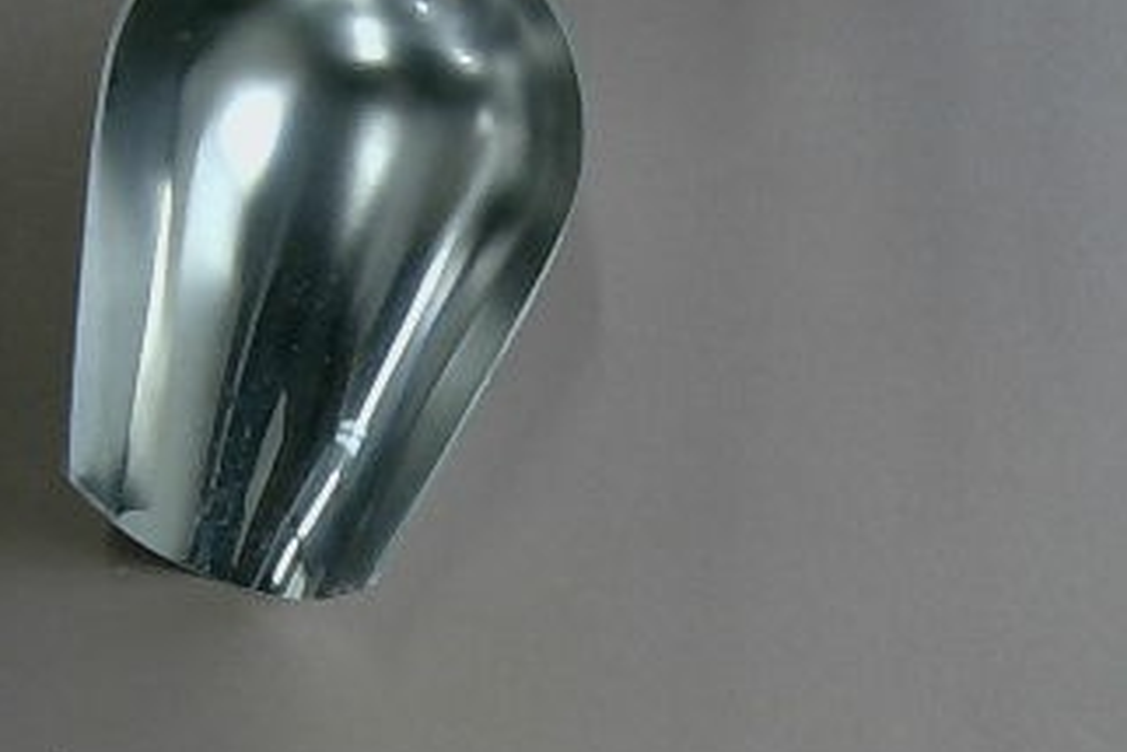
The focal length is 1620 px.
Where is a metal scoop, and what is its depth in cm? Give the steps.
Position in the image: (327, 229)
Endpoints: (91, 139), (575, 185)
Apparent size = √((575 - 91)² + (185 - 139)²) = 486 px
True size ≈ 9.6 cm
Depth = focal length · true size / apparent size = 1620 · 9.6 / 486 = 32.0 cm
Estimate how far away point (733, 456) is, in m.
0.362
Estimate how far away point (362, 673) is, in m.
0.359
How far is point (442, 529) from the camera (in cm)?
36.0
